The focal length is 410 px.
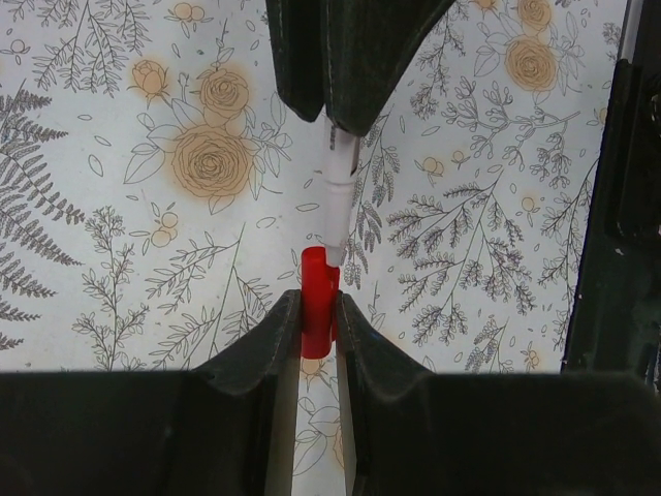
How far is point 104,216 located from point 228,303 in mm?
76

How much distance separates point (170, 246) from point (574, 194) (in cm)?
25.2

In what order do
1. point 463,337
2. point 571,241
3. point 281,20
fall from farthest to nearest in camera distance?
point 571,241 > point 463,337 > point 281,20

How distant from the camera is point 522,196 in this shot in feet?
0.837

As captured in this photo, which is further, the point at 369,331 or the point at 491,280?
the point at 491,280

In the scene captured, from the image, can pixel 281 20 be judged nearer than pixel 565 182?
Yes

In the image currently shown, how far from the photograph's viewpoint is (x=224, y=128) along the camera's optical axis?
22.1 cm

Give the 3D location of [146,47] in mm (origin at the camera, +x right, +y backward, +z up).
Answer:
(-96, -218, 111)

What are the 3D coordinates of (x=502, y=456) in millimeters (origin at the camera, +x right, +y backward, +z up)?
(13, -30, -15)

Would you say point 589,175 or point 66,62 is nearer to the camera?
point 66,62

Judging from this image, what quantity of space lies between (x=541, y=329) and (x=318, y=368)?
140mm

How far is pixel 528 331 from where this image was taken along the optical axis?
0.244 m

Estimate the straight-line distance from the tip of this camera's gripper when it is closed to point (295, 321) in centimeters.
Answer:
3.6

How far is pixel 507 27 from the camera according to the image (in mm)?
270

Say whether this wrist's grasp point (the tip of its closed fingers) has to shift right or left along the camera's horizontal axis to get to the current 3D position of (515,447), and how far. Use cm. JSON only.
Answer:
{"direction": "right", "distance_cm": 1.6}

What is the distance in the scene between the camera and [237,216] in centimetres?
21.7

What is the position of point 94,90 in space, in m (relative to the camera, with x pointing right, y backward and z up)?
(-0.119, -0.210, 0.084)

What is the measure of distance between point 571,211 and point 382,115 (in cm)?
13.9

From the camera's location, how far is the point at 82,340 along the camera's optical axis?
0.636ft

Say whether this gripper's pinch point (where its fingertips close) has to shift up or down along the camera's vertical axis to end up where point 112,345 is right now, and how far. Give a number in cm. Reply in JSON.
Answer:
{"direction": "down", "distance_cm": 2.8}

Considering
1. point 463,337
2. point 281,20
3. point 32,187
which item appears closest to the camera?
point 281,20

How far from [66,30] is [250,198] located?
0.427 feet

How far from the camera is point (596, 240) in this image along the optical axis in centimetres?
26.4

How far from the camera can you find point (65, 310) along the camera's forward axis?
194 mm

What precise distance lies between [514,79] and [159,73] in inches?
8.72

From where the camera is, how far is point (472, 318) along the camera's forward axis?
237 millimetres

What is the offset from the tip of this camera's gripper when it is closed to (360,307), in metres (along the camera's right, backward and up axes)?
(0.023, -0.075, -0.013)
